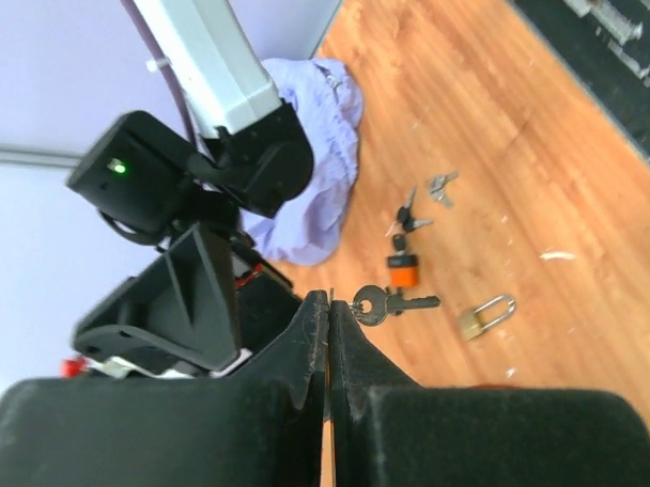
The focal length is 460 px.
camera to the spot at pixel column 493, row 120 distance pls From the viewpoint of this photo, the spot at pixel column 493, row 120 is 51.3 cm away.
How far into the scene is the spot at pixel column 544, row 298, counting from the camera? From where the picture was taken, the spot at pixel column 544, row 298 is about 46.0 cm away.
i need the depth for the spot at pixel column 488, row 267 From the viewpoint of this photo, the spot at pixel column 488, row 267 is 51.8 cm away.
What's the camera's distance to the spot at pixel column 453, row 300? The distance from the camera to the spot at pixel column 453, row 300 is 56.0 cm.
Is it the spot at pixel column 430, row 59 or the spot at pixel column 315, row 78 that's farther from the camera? Out of the spot at pixel column 430, row 59 and the spot at pixel column 315, row 78, the one further from the camera is the spot at pixel column 315, row 78.
